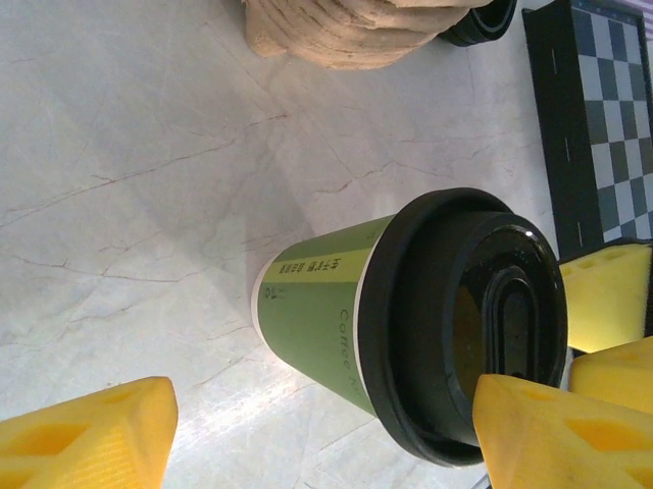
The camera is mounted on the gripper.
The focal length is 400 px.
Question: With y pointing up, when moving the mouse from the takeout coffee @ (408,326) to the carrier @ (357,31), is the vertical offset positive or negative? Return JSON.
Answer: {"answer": "positive"}

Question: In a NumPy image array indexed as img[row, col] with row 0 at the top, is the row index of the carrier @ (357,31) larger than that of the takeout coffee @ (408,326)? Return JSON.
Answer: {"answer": "no"}

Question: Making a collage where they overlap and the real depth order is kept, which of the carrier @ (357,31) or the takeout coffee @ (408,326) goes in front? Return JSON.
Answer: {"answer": "the takeout coffee"}

